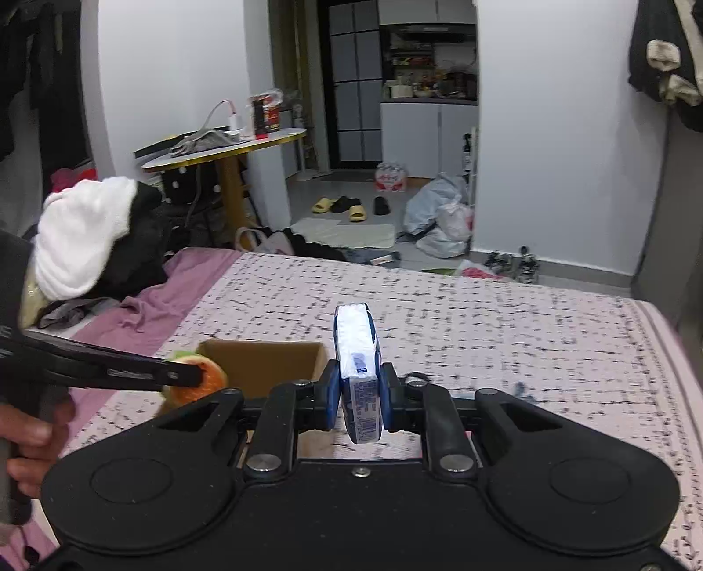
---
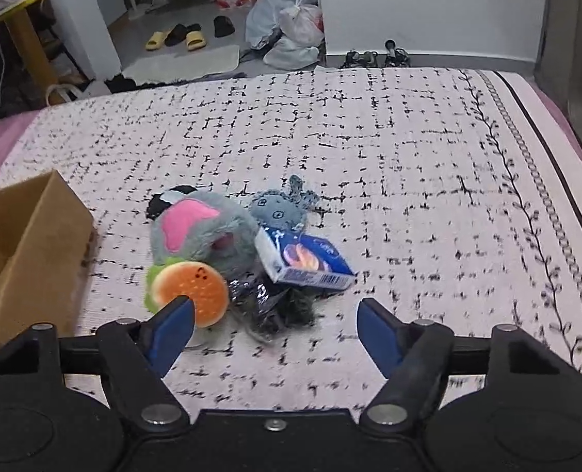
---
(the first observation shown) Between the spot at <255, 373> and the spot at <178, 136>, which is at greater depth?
Out of the spot at <255, 373> and the spot at <178, 136>, the one further from the camera is the spot at <178, 136>.
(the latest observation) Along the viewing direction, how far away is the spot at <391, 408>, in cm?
In camera coordinates, the spot at <391, 408> has a depth of 6.0 cm.
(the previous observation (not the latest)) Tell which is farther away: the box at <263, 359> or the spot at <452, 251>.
Looking at the box at <263, 359> and the spot at <452, 251>, the one further back is the spot at <452, 251>.
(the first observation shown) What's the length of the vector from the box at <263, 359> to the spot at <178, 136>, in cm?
The estimated distance from the spot at <178, 136> to the box at <263, 359> is 141.8 cm.
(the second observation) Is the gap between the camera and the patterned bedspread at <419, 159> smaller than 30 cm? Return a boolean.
false
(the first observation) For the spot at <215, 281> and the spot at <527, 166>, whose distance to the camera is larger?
Between the spot at <215, 281> and the spot at <527, 166>, the more distant from the lens is the spot at <527, 166>.
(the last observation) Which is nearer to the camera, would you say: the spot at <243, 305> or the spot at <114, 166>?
The nearer to the camera, of the spot at <243, 305> and the spot at <114, 166>, is the spot at <243, 305>.
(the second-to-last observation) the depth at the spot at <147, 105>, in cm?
Measured from the camera, the spot at <147, 105> is 123.1 cm away.
